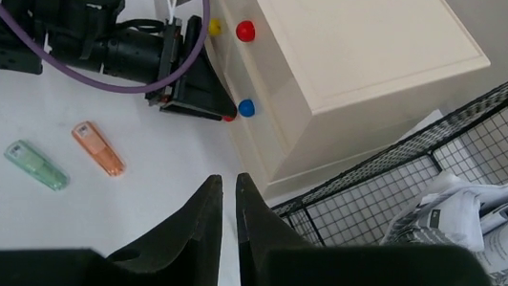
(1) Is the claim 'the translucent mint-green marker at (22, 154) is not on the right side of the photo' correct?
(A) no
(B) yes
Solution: (B) yes
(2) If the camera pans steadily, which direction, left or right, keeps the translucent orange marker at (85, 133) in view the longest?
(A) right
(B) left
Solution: (B) left
